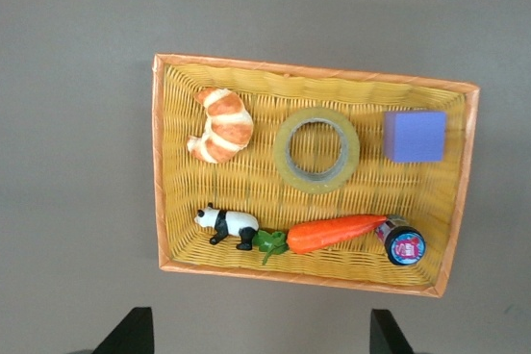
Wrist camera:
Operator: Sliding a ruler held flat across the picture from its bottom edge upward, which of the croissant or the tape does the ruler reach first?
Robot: The tape
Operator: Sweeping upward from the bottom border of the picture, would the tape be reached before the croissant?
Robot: Yes
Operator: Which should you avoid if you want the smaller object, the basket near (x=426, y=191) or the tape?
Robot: The basket
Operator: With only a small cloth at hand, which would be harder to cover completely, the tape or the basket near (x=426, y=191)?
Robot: The basket
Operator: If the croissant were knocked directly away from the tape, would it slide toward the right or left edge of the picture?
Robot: Left
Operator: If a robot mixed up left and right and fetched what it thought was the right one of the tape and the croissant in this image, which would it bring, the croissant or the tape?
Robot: The croissant
